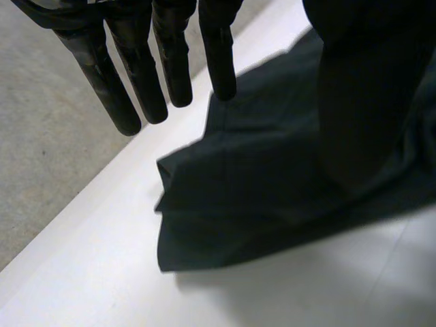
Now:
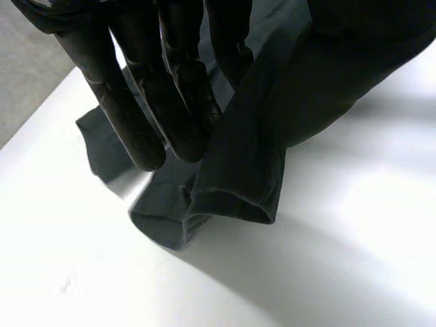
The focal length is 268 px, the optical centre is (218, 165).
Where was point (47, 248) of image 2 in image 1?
out of view
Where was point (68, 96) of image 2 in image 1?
[156, 138]
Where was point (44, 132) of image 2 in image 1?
[120, 185]
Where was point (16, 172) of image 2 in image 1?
[73, 243]
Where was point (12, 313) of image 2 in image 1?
out of view
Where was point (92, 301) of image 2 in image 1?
out of view
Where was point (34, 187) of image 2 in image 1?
[90, 281]
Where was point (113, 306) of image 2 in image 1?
out of view
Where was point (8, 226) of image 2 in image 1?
out of view
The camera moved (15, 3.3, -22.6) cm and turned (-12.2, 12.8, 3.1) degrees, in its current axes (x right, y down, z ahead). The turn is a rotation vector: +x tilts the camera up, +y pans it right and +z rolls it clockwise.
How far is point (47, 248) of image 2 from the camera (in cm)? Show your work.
In image 1: out of view, so can't triangulate
Depth by eye ≈ 38.5 cm
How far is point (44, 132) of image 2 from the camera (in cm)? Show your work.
In image 1: (120, 185)
Lens distortion: small
With the camera's turn undone = (120, 185) rotated by (12.2, -12.8, -3.1) degrees = (44, 134)
Parallax in y = 134 - 132 = 2 px, too small to triangulate
Depth by eye ≈ 60.6 cm
